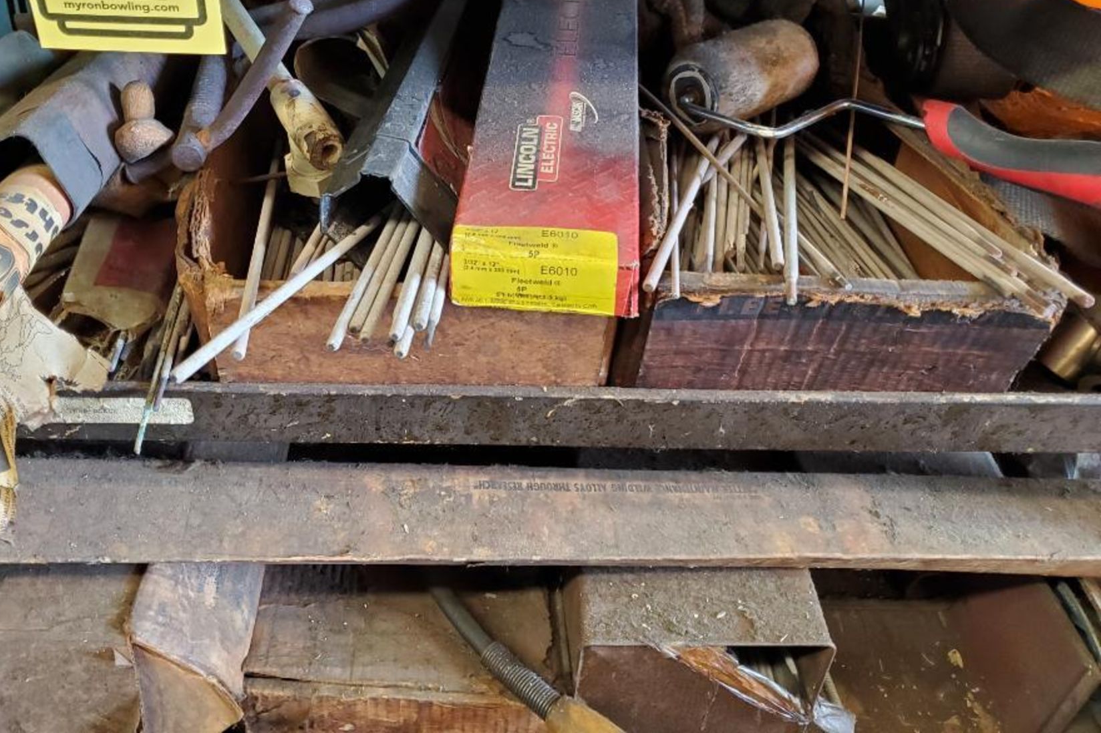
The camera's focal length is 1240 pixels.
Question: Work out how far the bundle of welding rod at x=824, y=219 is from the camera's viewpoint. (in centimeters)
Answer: 64.7 centimetres

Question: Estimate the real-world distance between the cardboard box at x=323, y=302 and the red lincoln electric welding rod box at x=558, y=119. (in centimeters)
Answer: 14.0 centimetres

